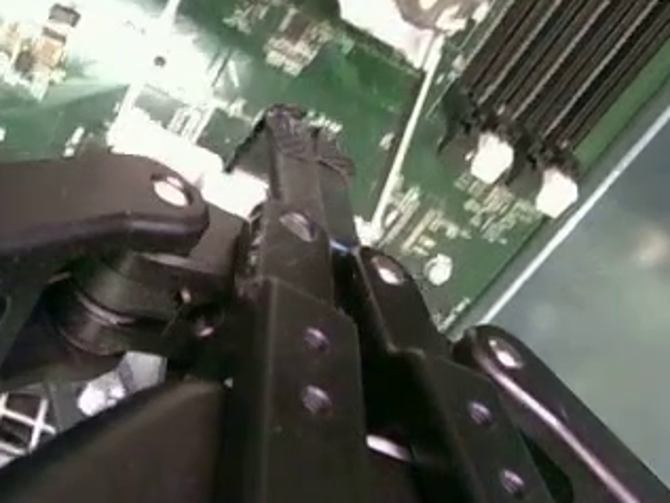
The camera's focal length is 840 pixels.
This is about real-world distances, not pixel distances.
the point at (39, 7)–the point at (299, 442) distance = 6.1 inches
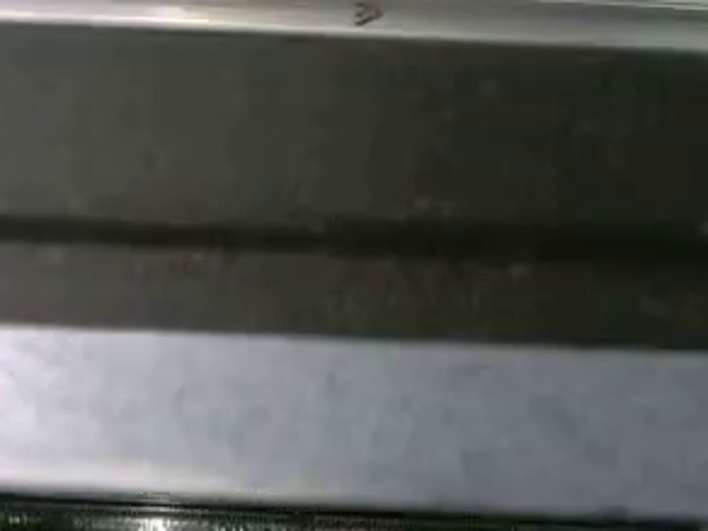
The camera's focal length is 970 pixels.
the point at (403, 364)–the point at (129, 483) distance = 0.5 inches
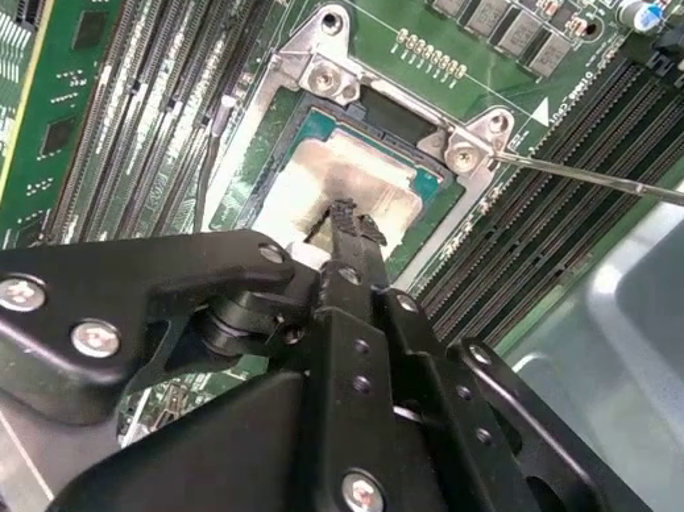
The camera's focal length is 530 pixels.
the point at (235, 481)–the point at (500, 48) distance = 5.1 inches
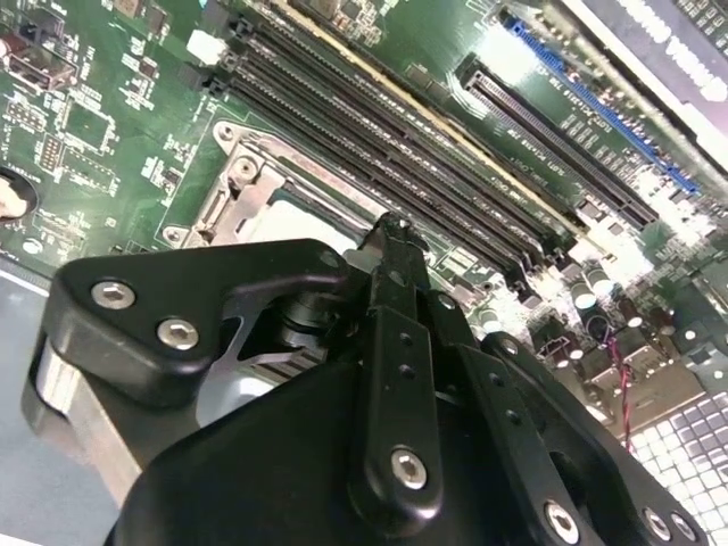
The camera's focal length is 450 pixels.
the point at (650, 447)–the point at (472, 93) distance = 6.5 inches
